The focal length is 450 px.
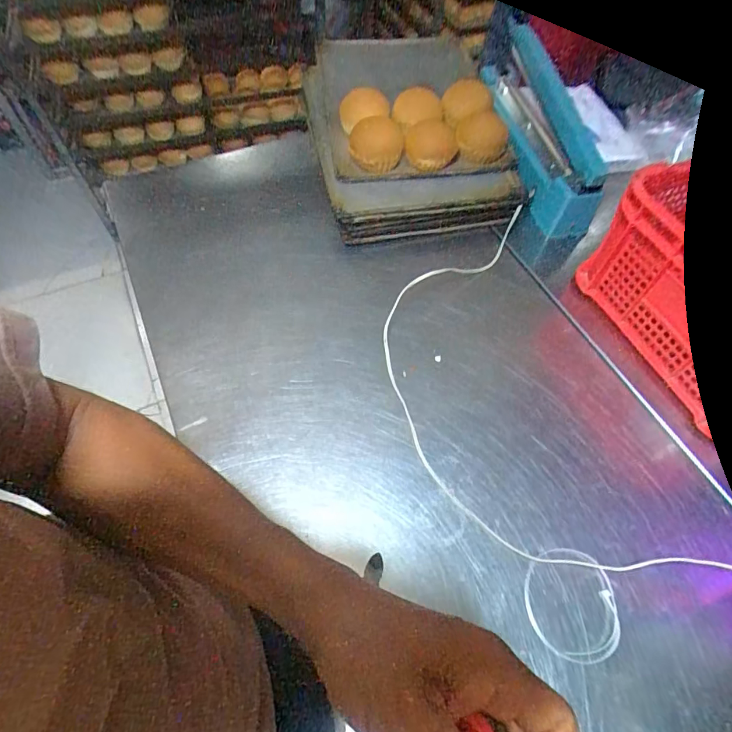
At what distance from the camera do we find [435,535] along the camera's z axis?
0.538m

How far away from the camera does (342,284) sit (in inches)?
28.68

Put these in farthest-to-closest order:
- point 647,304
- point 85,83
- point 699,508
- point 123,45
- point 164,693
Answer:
point 85,83
point 123,45
point 647,304
point 699,508
point 164,693

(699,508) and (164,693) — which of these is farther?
(699,508)

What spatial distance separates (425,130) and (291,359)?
18.71 inches

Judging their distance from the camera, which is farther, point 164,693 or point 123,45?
point 123,45

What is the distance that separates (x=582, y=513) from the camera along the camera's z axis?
0.554 meters

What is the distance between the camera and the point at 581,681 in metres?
0.466

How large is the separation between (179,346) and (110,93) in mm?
1030

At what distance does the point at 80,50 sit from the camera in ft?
3.735

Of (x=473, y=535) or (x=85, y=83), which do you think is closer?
(x=473, y=535)

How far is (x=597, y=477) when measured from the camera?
22.68 inches

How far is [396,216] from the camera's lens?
2.413ft

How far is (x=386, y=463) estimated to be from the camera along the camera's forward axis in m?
0.576

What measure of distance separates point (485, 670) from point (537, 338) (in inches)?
21.38

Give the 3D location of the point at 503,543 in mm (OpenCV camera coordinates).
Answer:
(162, 210, 531)

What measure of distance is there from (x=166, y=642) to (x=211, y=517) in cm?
6.9

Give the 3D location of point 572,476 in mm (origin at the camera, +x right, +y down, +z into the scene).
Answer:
(264, 142, 577)

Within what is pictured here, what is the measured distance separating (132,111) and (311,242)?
0.894 meters

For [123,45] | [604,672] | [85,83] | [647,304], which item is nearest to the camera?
[604,672]

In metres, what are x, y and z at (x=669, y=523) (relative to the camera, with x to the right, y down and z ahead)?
(0.367, 0.190, 0.544)

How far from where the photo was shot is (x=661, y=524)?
54.4 centimetres

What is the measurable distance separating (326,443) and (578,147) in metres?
0.618
